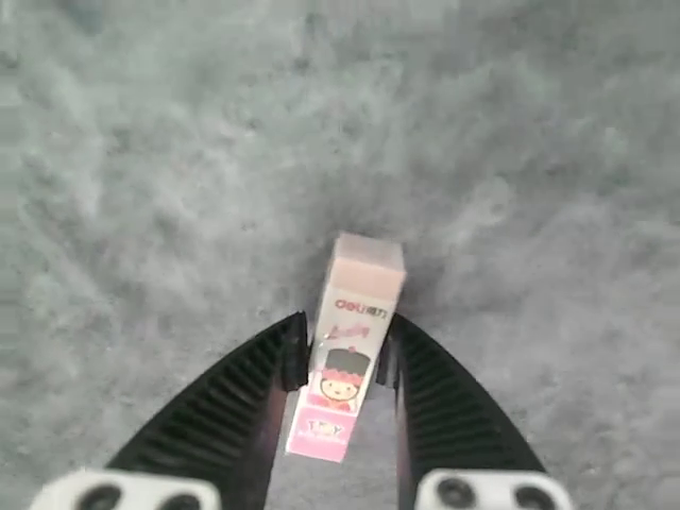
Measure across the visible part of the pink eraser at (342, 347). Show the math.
True size ≈ 1.5 cm
Endpoints: (314, 340), (376, 356)
Size in the image = √((376 − 314)² + (356 − 340)²) = 64 px
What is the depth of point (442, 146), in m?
0.105
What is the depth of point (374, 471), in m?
0.149
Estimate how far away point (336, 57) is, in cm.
9.9
